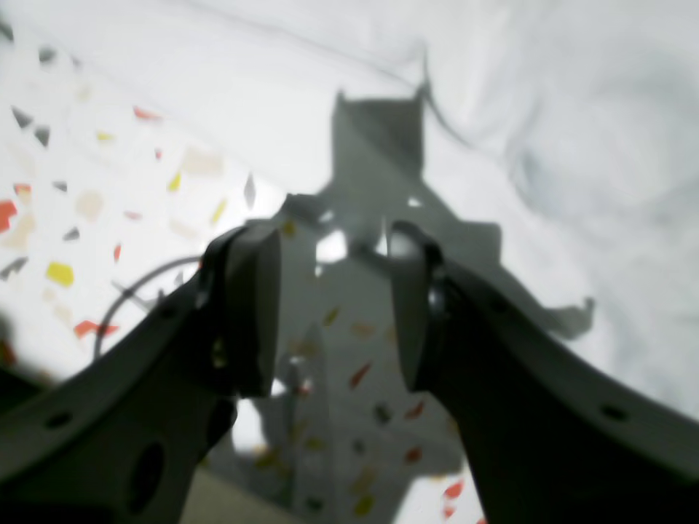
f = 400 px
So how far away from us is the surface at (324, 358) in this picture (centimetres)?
The surface at (324, 358) has a depth from the camera of 19.4 centimetres.
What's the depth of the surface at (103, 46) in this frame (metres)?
The z-distance from the camera to the surface at (103, 46) is 0.165 metres.
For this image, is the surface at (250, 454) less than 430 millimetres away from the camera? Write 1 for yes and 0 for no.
1
